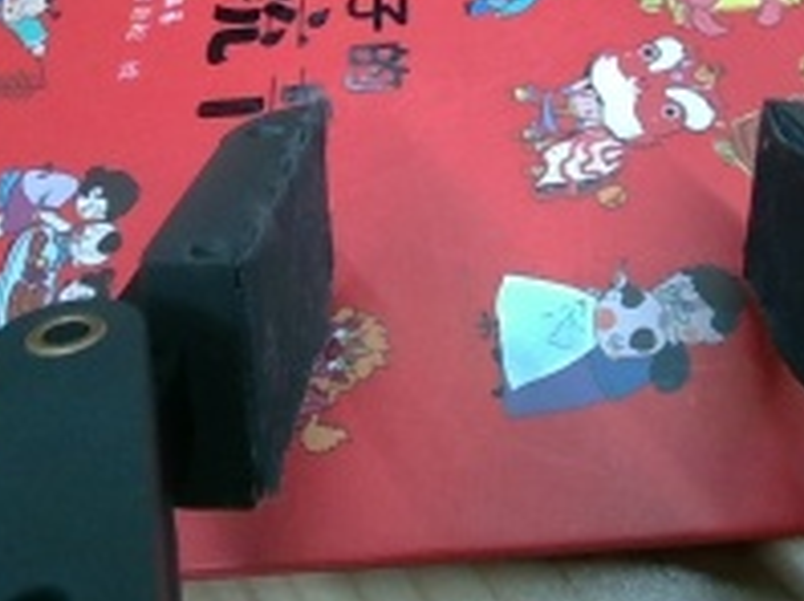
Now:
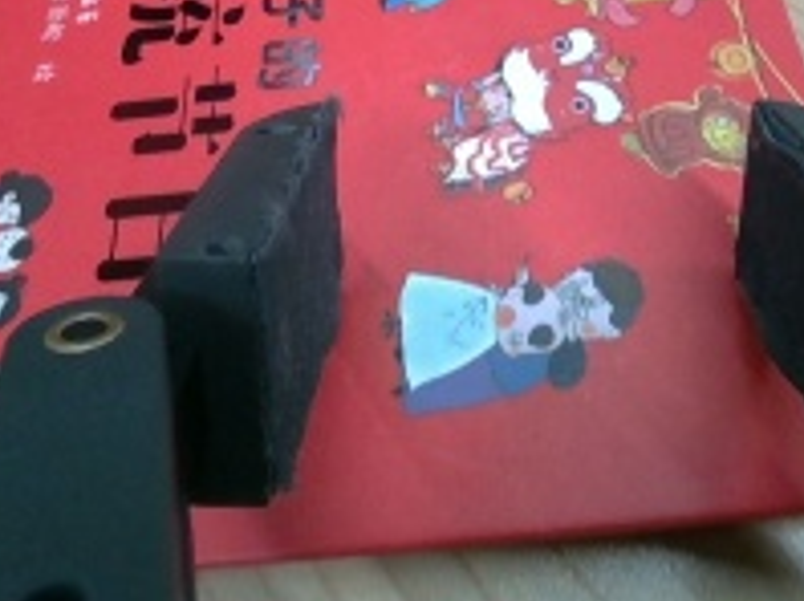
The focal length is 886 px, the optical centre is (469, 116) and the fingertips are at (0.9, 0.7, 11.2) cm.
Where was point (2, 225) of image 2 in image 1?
[89, 219]
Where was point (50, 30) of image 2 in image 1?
[134, 29]
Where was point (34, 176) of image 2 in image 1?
[120, 172]
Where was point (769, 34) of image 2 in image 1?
out of view
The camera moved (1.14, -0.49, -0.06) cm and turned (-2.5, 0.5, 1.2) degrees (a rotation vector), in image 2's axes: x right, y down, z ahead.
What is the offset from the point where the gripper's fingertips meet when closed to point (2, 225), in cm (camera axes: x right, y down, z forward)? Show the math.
Match in image 1: (89, 219)
Lens distortion: small
With the camera's turn undone = (89, 219) rotated by (2.5, -0.5, -1.2) degrees = (83, 188)
Disparity in x = 83 - 2 = 81 px
Pixels from centre = 83 - 469 = -386 px
Depth = (focal length · move right - pixels from centre · move ahead) / disparity = (886 · 1.14 - (-386) · (-0.06)) / 81 = (1010.04 - 23.16) / 81 = 986.88 / 81 = 12.2 cm
Right of the camera = (x - centre x) · depth / focal length = (2 - 469) · 12.2 / 886 = -6.4 cm
Down from the camera = (y - centre y) · depth / focal length = (225 - 116) · 12.2 / 886 = 1.5 cm
From the fingertips = (right, down, depth) - fingertips = (-6.4, 1.5, 12.2) - (0.9, 0.7, 11.2) = (-7.3, 0.8, 1.0) cm
Between the fingers? no
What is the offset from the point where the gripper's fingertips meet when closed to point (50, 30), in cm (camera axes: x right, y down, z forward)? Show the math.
Match in image 1: (134, 29)
Lens distortion: small
With the camera's turn undone = (134, 29) rotated by (2.5, -0.5, -1.2) degrees = (121, -3)
Disparity in x = 121 - 50 = 71 px
Pixels from centre = 121 - 469 = -348 px
Depth = (focal length · move right - pixels from centre · move ahead) / disparity = (886 · 1.14 - (-348) · (-0.06)) / 71 = (1010.04 - 20.88) / 71 = 989.16 / 71 = 13.9 cm
Right of the camera = (x - centre x) · depth / focal length = (50 - 469) · 13.9 / 886 = -6.6 cm
Down from the camera = (y - centre y) · depth / focal length = (30 - 116) · 13.9 / 886 = -1.3 cm
From the fingertips = (right, down, depth) - fingertips = (-6.6, -1.3, 13.9) - (0.9, 0.7, 11.2) = (-7.5, -2.0, 2.7) cm
Between the fingers? no
